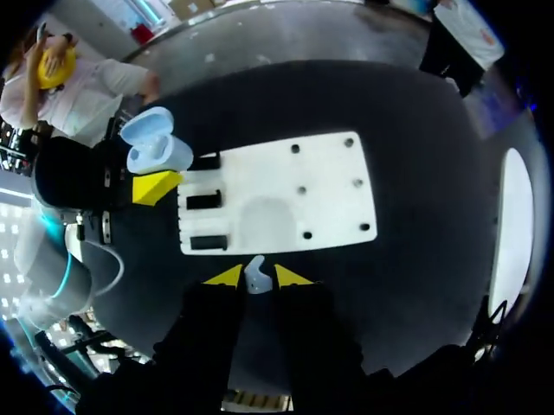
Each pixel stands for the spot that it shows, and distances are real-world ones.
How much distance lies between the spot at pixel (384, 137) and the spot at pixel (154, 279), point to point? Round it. My estimate is 47 centimeters.
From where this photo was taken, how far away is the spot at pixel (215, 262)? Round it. Maybe 26 centimeters.
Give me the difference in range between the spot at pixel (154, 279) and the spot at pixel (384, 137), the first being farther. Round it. Roughly 5 centimeters.
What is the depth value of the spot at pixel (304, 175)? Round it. It's 24 centimeters away.
